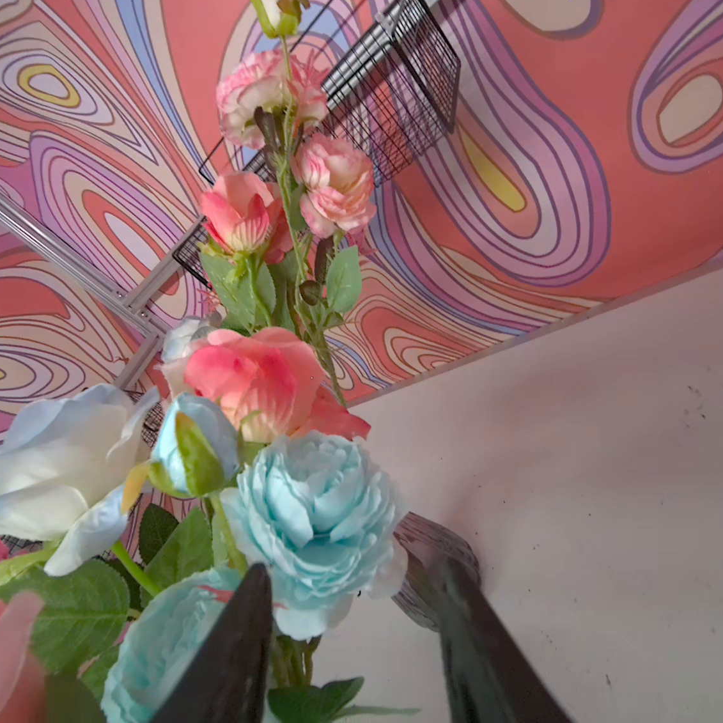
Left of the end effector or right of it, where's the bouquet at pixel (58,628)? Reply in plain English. To line up with the bouquet at pixel (58,628), the gripper must shift left.
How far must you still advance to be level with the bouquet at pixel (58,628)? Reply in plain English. The remaining forward travel before the fingers are even with the bouquet at pixel (58,628) is 5.6 centimetres.
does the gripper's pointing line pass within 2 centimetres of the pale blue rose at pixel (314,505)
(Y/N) N
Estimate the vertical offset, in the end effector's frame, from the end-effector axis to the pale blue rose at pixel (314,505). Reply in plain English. For the arm to point straight at the pale blue rose at pixel (314,505), its up/down shift in the gripper's own frame is 3.1 centimetres down.
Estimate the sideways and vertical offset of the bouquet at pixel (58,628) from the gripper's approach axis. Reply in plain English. In the gripper frame, pointing the fingers straight at the bouquet at pixel (58,628) calls for a shift of 12.6 centimetres left and 10.7 centimetres down.
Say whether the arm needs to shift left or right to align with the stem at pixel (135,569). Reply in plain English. The stem at pixel (135,569) is positioned to the gripper's left.
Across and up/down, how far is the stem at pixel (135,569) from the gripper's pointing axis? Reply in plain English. To line the gripper up with the stem at pixel (135,569) in its own frame, it should move 9.8 centimetres left and 9.6 centimetres down.
